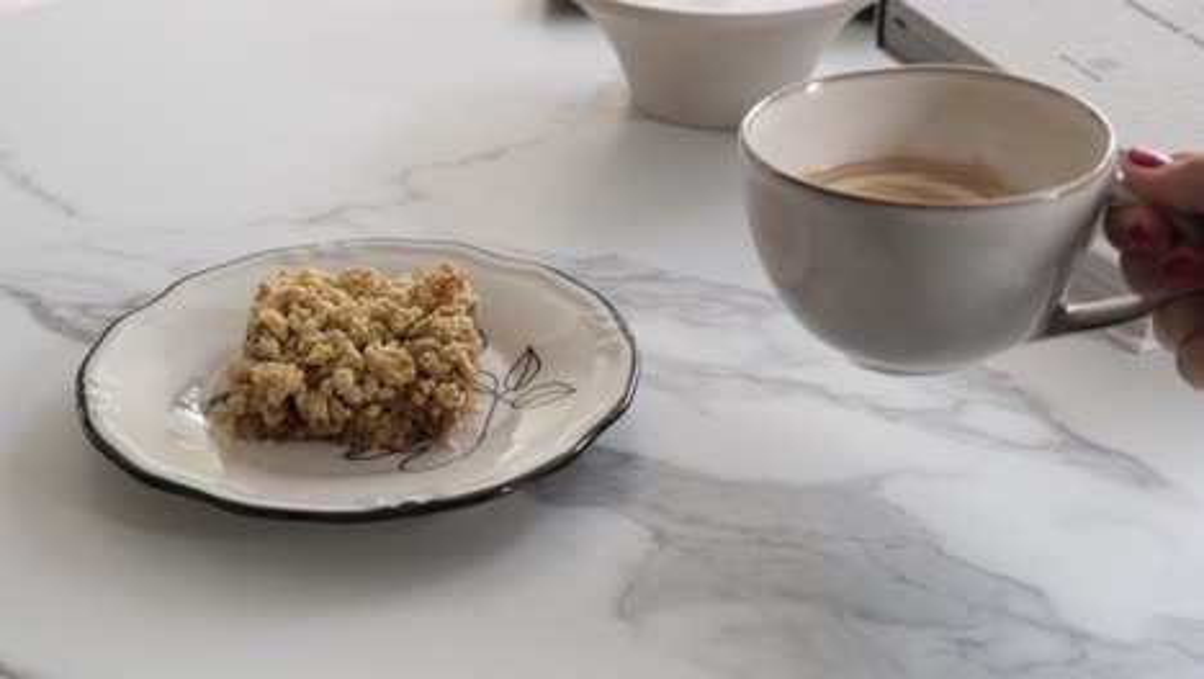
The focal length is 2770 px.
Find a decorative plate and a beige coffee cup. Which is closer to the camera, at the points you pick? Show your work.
Decorative plate: at (340, 482), depth ≈ 84.1 cm
Beige coffee cup: at (927, 243), depth ≈ 75.3 cm
Comparison: 75.3 < 84.1
Closer to the camera: beige coffee cup
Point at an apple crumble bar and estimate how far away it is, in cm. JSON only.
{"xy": [356, 358], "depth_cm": 85.6}
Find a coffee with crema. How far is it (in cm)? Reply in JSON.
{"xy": [914, 181], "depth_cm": 84.6}
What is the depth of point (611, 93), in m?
1.15
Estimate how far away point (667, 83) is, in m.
1.10
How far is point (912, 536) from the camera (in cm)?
83.1
